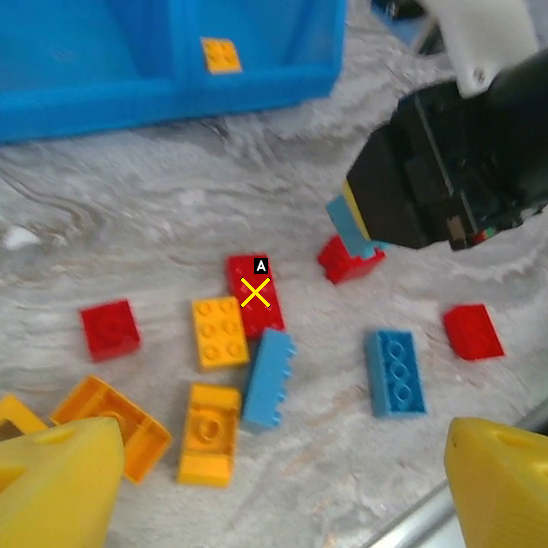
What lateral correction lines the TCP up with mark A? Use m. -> left by 0.020
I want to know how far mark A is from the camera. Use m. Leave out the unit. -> 0.330
